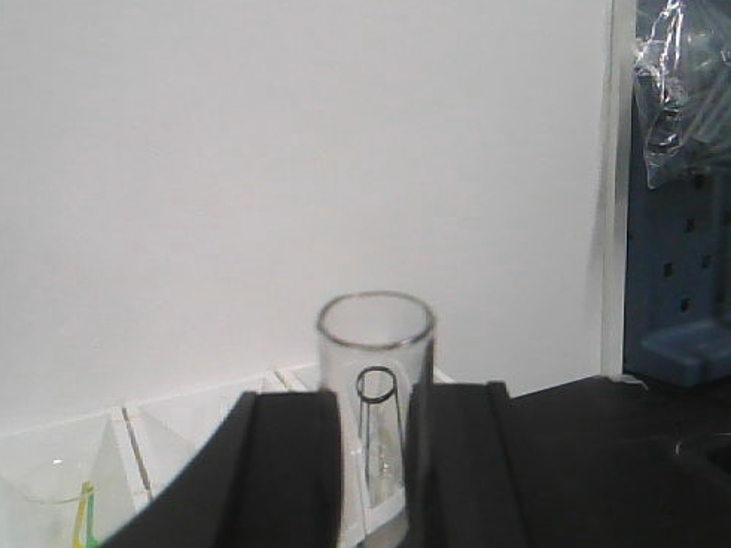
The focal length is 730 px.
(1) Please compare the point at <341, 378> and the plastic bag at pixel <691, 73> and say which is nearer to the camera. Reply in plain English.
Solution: The point at <341, 378> is in front.
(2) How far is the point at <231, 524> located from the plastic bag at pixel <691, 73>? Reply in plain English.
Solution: approx 92.1 centimeters
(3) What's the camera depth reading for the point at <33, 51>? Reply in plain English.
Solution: Looks like 63.2 centimeters.
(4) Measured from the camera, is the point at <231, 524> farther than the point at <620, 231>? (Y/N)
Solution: N
